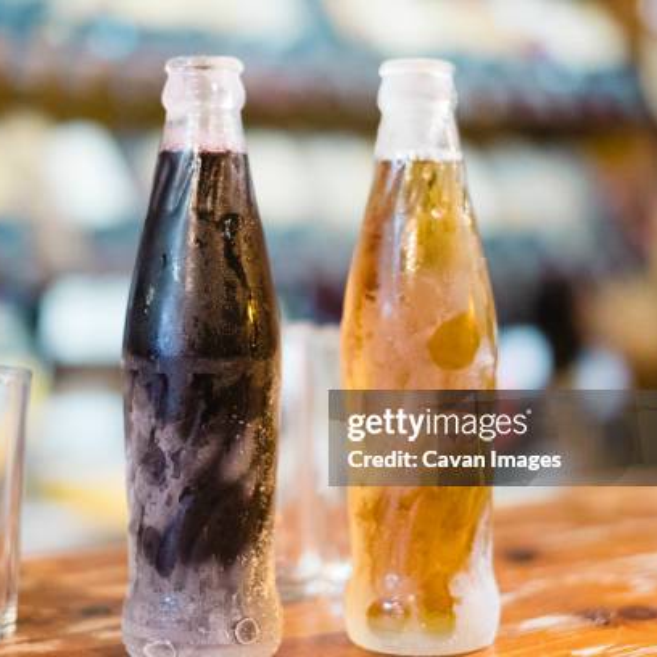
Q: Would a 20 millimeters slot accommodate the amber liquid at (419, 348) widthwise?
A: No.
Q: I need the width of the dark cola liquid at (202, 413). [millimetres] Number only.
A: 50
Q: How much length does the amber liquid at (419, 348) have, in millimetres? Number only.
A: 177
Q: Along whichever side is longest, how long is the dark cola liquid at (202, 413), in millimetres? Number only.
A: 171
